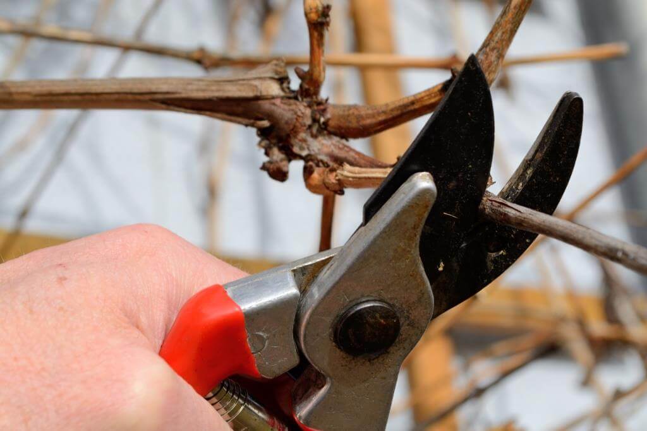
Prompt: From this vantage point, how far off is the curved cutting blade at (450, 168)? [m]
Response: About 0.237 m

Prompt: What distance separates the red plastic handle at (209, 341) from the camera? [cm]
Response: About 23.0 cm

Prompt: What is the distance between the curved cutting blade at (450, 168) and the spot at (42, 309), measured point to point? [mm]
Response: About 92 mm

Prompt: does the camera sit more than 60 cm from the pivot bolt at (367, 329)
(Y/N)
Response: N

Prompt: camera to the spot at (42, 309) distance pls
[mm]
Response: About 217 mm

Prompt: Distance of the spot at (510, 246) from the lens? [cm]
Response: About 24.7 cm

